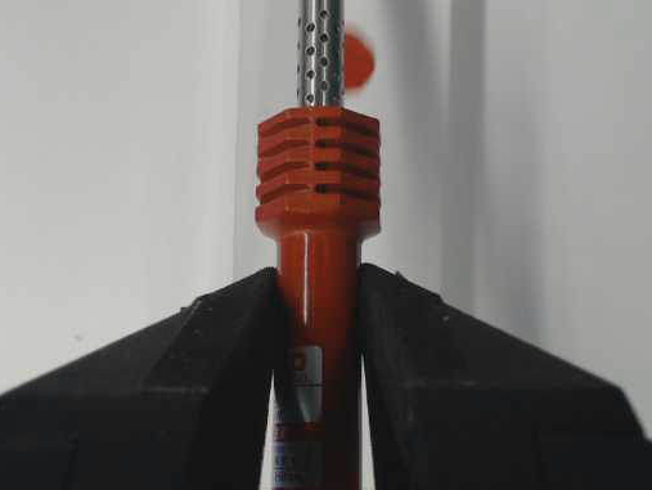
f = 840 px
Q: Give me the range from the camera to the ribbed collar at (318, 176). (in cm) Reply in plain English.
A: The depth is 15.1 centimetres.
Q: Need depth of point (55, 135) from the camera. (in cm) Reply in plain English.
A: Roughly 23.2 centimetres.
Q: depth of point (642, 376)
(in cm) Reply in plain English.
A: Estimated at 23.6 centimetres.
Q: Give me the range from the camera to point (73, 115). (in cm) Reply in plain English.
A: Roughly 23.2 centimetres.
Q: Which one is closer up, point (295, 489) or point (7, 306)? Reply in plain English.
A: Closer: point (295, 489)
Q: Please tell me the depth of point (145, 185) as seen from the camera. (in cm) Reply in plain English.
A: Roughly 23.2 centimetres.
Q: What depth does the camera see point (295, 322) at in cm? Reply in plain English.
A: 14.9 centimetres.
